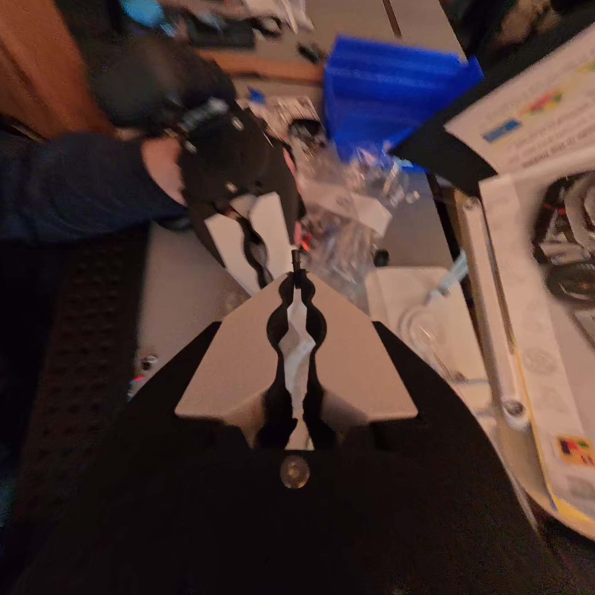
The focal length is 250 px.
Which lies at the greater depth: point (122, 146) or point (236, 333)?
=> point (122, 146)
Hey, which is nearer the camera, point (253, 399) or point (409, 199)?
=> point (253, 399)
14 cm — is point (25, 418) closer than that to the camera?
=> no
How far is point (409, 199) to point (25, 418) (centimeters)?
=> about 69.6 cm
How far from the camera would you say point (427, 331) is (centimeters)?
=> about 38.1 cm
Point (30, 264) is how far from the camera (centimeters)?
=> about 40.9 cm
